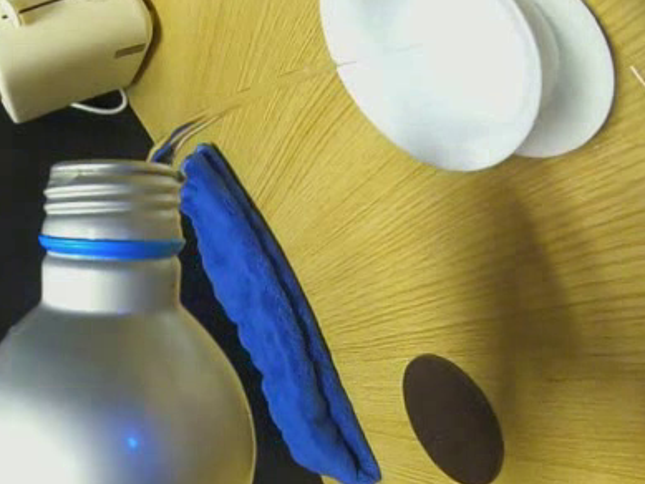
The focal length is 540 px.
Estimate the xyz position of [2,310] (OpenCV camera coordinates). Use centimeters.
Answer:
(-31.8, 7.2, 45.7)

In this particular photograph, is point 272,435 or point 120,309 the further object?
point 272,435

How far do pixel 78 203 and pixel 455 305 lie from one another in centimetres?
23.3

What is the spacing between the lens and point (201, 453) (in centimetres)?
8.4

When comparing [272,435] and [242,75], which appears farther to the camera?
[272,435]

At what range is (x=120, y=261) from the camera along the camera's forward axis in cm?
8.8

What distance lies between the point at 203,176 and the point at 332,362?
213 mm

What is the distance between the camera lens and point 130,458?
74 millimetres

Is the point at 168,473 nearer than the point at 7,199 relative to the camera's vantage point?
Yes

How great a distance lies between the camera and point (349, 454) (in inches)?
17.86

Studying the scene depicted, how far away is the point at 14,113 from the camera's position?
467 millimetres

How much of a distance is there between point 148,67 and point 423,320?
0.400m

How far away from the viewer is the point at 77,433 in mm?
73

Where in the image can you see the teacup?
(431, 50)

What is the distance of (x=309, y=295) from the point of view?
445 millimetres

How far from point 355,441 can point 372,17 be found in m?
0.397

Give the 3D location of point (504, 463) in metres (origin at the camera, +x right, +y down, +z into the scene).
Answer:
(0.120, 0.131, 0.279)

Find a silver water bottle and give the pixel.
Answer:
(105, 448)

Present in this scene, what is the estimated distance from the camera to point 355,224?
34.1 cm
